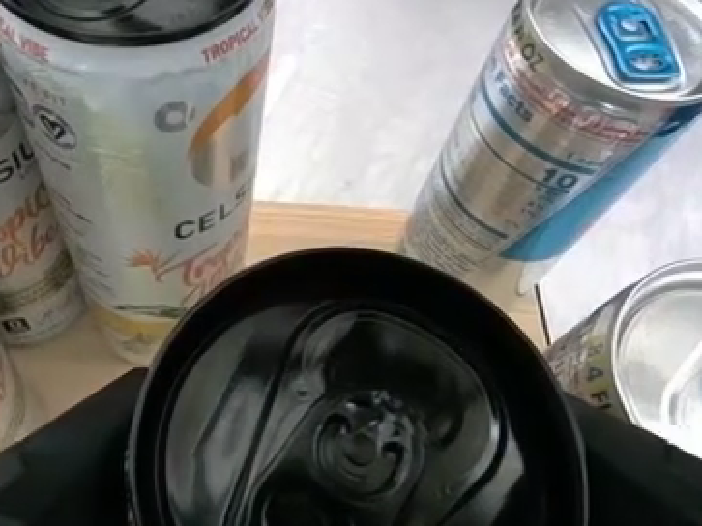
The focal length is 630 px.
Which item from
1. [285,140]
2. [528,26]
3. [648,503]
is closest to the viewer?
[648,503]

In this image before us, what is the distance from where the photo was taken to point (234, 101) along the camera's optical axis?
0.421ft

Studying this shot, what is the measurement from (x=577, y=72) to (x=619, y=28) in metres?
0.018

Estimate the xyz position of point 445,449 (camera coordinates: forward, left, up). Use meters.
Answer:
(0.080, -0.012, -0.023)

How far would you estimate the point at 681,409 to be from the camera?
11.5 centimetres

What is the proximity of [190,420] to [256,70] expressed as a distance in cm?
7.9

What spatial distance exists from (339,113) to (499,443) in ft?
0.973

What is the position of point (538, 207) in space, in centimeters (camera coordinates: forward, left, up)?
(19.1, -5.3, 1.6)

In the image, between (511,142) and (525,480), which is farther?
(511,142)

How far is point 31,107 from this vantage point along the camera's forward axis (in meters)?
0.117

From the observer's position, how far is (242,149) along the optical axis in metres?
0.148

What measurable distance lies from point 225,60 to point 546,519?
92 millimetres

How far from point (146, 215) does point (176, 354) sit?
0.259ft

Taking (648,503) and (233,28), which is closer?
(648,503)

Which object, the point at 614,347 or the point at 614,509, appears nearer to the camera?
the point at 614,509

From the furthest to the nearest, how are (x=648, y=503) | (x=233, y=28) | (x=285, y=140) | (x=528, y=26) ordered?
1. (x=285, y=140)
2. (x=528, y=26)
3. (x=233, y=28)
4. (x=648, y=503)

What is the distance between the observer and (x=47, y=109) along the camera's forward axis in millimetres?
116

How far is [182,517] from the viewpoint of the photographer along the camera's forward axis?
7.0cm

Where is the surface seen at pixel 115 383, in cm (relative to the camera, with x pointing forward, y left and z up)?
(9.3, 3.7, -1.9)

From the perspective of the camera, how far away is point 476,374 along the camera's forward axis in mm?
84

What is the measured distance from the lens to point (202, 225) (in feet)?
0.523

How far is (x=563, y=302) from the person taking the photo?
0.325 metres

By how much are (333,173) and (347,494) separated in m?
0.271
